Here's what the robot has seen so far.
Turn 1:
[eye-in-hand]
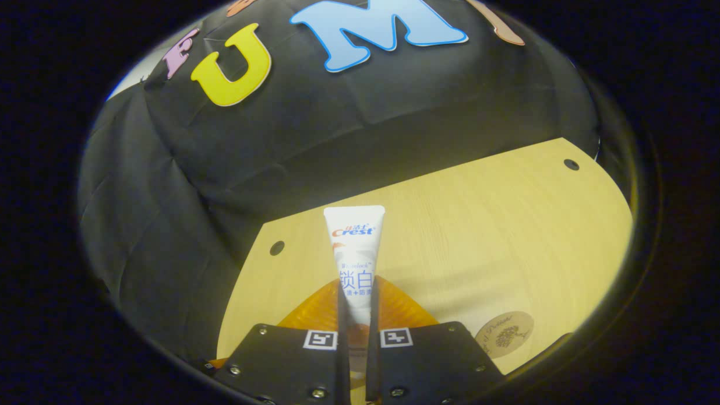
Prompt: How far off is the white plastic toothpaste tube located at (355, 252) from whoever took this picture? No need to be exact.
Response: approx. 13 cm

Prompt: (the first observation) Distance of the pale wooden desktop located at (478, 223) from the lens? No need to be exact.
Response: approx. 30 cm

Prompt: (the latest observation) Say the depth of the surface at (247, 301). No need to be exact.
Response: approx. 35 cm

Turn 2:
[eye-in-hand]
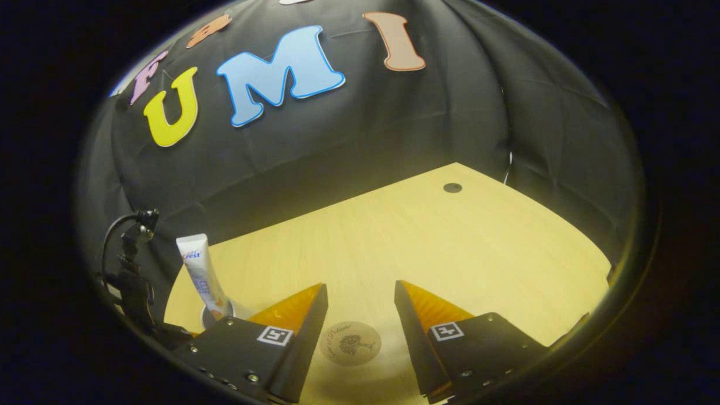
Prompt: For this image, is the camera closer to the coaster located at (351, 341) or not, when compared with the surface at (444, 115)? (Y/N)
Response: Y

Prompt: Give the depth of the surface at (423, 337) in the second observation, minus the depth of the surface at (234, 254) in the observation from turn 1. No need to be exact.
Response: -62 cm

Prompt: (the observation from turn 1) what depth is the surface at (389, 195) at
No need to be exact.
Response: approx. 48 cm

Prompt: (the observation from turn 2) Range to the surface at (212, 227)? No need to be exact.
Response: approx. 55 cm

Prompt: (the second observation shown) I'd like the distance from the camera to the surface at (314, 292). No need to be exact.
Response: approx. 13 cm

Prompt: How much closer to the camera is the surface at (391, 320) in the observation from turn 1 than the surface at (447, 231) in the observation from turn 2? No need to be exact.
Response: 28 cm

